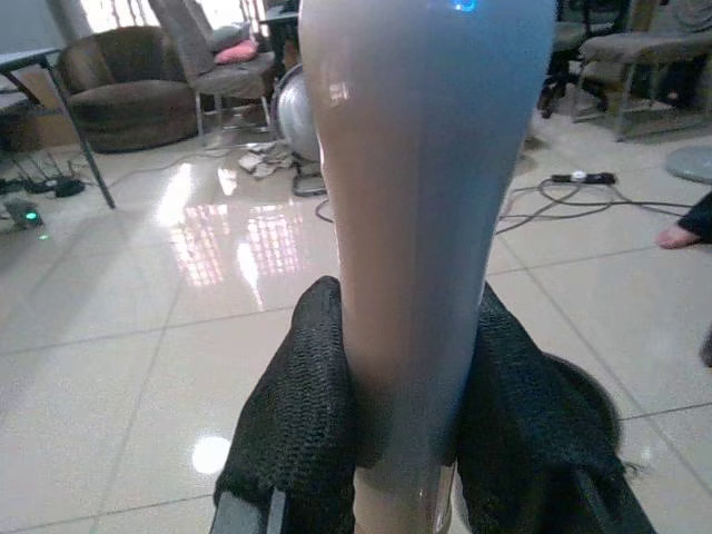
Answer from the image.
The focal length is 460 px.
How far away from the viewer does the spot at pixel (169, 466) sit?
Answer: 85.5 cm.
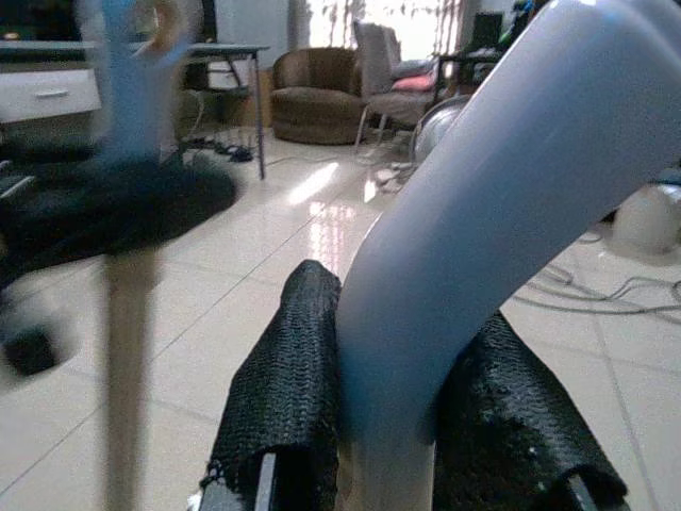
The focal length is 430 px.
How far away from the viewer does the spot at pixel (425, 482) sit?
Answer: 7.6 cm.
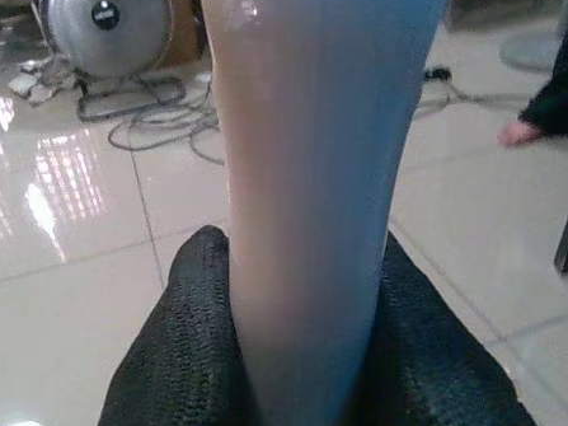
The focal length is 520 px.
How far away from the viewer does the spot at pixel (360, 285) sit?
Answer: 6.4 cm.
